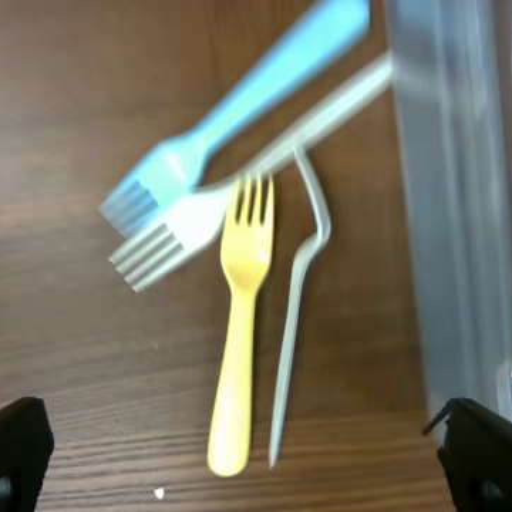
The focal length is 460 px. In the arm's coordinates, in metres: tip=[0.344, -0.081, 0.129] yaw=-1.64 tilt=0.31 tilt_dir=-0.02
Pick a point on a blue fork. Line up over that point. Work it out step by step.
Blue fork: pixel (165, 177)
Going straight down, the gripper lands at: (249, 283)
Offset right in the image ~ -0.042 m
Offset up in the image ~ 0.053 m
Image right, in the arm's axes = (cos(yaw), sin(yaw)) = (cos(-1.64), sin(-1.64)) = (-0.069, -0.998)
Image up, in the arm's axes = (-sin(yaw), cos(yaw)) = (0.998, -0.069)
Move = offset right * image right + offset up * image up = -0.042 * (-0.069, -0.998) + 0.053 * (0.998, -0.069) = (0.056, 0.038) m
New position = tip + move = (0.344, -0.081) + (0.056, 0.038) = (0.400, -0.043) m
Length of the move = sqrt(0.056**2 + 0.038**2) = 0.068 m
Already lined up (within 0.02 m)? 0.068 >= 0.02, so no
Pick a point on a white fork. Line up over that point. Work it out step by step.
White fork: pixel (181, 232)
Going straight down, the gripper lands at: (249, 283)
Offset right in the image ~ -0.035 m
Offset up in the image ~ 0.025 m
Image right, in the arm's axes = (cos(yaw), sin(yaw)) = (cos(-1.64), sin(-1.64)) = (-0.069, -0.998)
Image up, in the arm's axes = (-sin(yaw), cos(yaw)) = (0.998, -0.069)
Move = offset right * image right + offset up * image up = -0.035 * (-0.069, -0.998) + 0.025 * (0.998, -0.069) = (0.027, 0.033) m
New position = tip + move = (0.344, -0.081) + (0.027, 0.033) = (0.371, -0.048) m
Length of the move = sqrt(0.027**2 + 0.033**2) = 0.043 m
Already lined up (within 0.02 m)? 0.043 >= 0.02, so no
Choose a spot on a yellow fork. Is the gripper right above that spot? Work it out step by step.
Yellow fork: pixel (246, 241)
Going straight down, the gripper lands at: (249, 283)
Offset right in the image ~ -0.001 m
Offset up in the image ~ 0.021 m
Image right, in the arm's axes = (cos(yaw), sin(yaw)) = (cos(-1.64), sin(-1.64)) = (-0.069, -0.998)
Image up, in the arm's axes = (-sin(yaw), cos(yaw)) = (0.998, -0.069)
Move = offset right * image right + offset up * image up = -0.001 * (-0.069, -0.998) + 0.021 * (0.998, -0.069) = (0.021, 0.000) m
New position = tip + move = (0.344, -0.081) + (0.021, 0.000) = (0.365, -0.081) m
Length of the move = sqrt(0.021**2 + 0.000**2) = 0.021 m
Lined up (within 0.02 m)? 0.021 >= 0.02, so no
